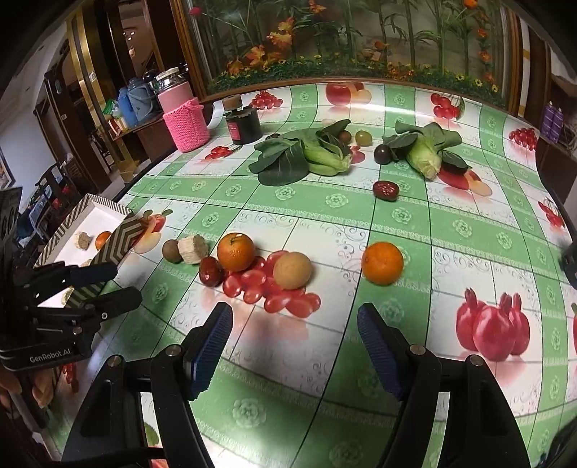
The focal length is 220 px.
[INFO] less depth (the spot at (211, 330) vs the spot at (133, 148)): The spot at (211, 330).
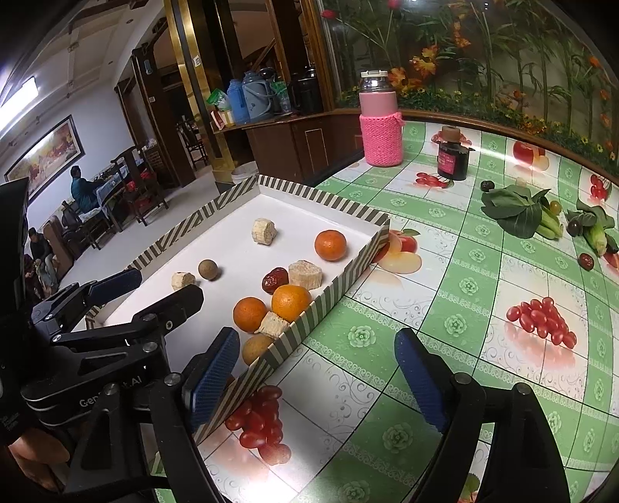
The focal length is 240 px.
[INFO] less depth (the spot at (131, 221) vs the spot at (440, 324)): The spot at (440, 324).
